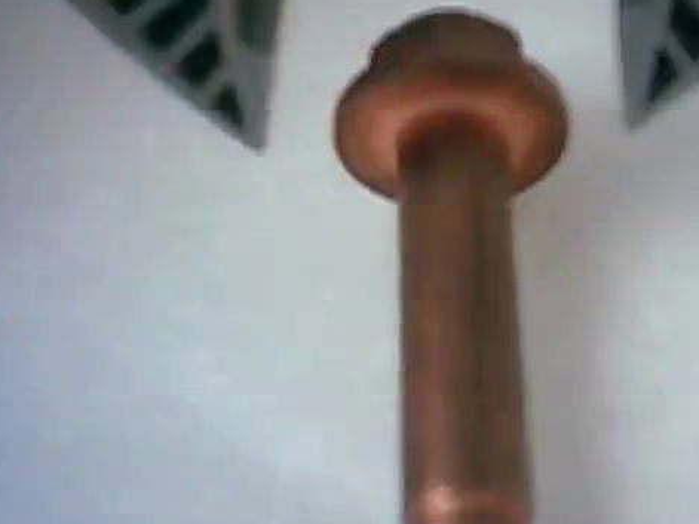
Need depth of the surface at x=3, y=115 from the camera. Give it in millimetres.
115
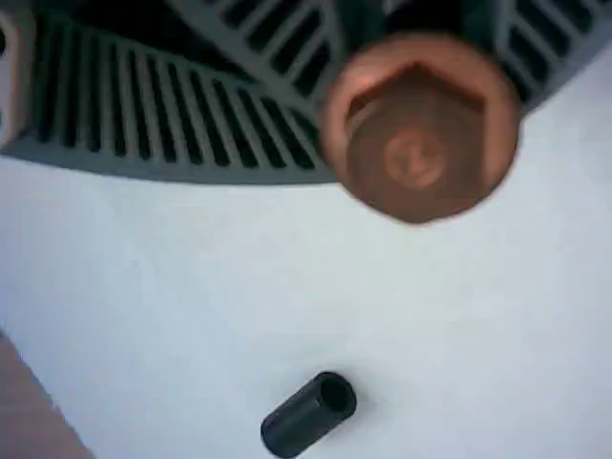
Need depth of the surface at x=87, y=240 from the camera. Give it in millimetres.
228
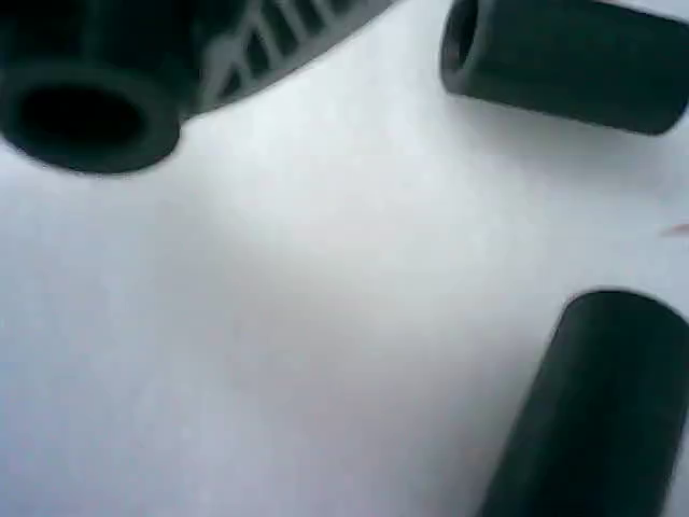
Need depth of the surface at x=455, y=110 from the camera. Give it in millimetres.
138
